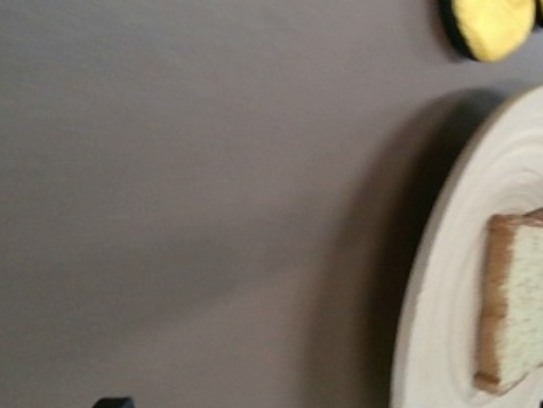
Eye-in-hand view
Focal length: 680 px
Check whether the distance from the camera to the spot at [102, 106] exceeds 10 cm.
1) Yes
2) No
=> 1
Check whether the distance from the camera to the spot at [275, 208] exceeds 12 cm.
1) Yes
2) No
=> 1
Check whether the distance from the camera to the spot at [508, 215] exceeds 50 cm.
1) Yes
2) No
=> 2
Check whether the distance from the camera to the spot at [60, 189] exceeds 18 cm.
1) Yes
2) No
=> 1
